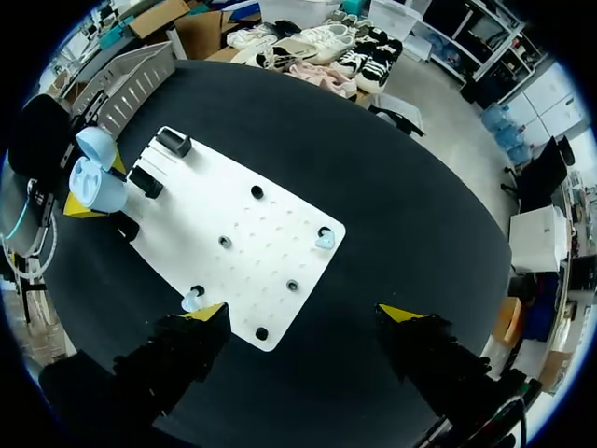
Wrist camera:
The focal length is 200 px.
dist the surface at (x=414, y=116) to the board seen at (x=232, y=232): 62.6 inches.
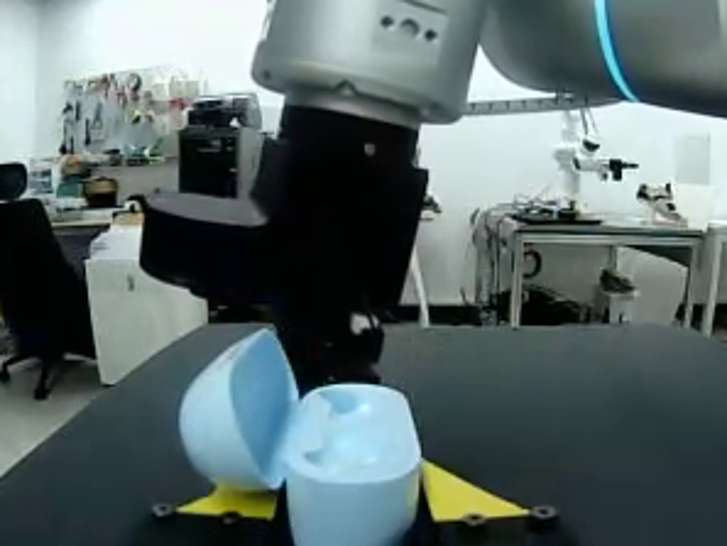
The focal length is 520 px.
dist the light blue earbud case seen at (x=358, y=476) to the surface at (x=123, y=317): 88.3 inches.
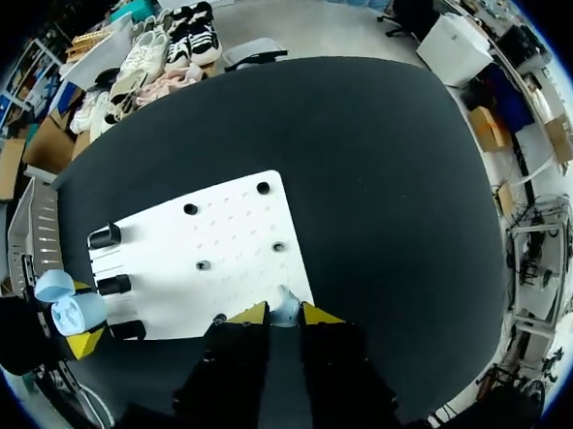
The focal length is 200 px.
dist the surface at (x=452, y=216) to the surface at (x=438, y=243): 1.9 inches.
